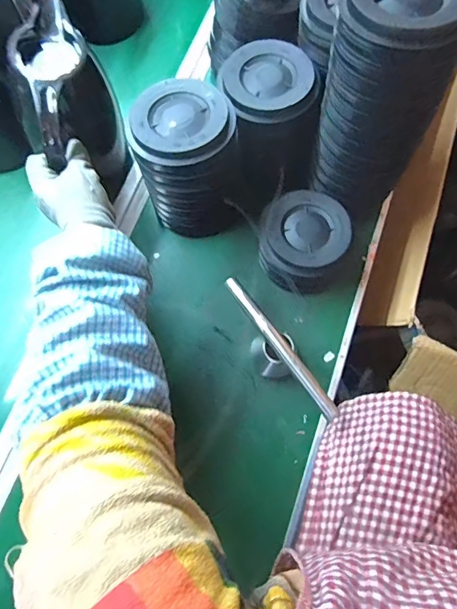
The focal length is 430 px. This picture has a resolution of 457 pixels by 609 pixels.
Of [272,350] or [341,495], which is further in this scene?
[272,350]

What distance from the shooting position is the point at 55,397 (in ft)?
1.025

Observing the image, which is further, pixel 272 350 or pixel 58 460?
pixel 272 350

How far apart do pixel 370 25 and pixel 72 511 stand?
1.476 ft

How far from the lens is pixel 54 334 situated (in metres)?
0.349

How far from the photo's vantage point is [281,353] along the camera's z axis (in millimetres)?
505

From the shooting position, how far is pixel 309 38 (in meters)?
0.523

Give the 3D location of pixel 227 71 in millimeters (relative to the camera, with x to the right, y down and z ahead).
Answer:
(-1, -282, 517)

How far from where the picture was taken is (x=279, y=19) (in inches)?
22.33

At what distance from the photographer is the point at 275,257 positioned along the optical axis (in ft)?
1.777

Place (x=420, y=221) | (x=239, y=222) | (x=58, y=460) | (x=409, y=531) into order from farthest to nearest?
1. (x=420, y=221)
2. (x=239, y=222)
3. (x=409, y=531)
4. (x=58, y=460)

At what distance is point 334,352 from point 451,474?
0.189 m

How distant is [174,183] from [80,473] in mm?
364

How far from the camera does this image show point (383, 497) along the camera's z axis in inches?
17.28

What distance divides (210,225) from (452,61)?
0.326 meters

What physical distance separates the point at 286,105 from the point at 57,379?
39.7cm

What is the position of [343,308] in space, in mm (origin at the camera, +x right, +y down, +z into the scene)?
(158, 6, 585)

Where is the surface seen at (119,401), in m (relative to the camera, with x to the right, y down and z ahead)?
(-0.084, 0.075, 0.329)

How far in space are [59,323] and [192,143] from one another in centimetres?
23.5

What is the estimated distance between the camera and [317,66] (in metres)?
0.527

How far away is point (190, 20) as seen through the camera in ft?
2.505

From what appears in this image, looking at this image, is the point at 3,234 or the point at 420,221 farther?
the point at 420,221

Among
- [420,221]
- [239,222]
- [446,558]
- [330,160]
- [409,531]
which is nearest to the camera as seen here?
[446,558]
